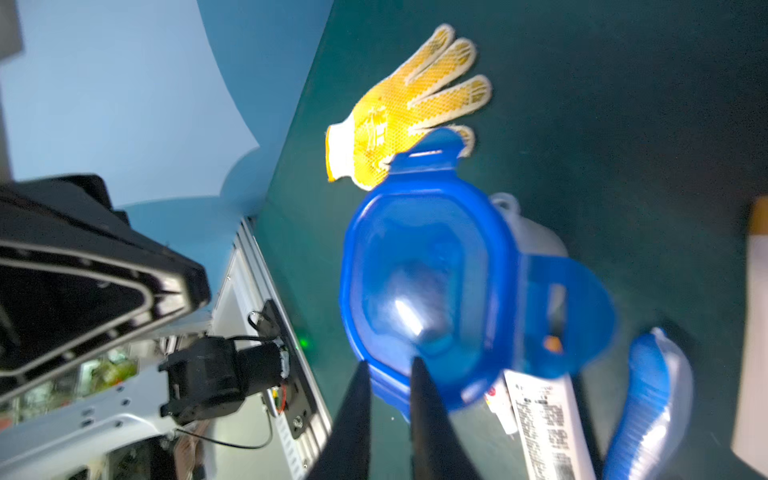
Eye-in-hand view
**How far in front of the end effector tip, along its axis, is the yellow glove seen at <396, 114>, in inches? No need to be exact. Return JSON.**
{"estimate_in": 11}

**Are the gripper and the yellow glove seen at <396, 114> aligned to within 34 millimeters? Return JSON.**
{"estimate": false}

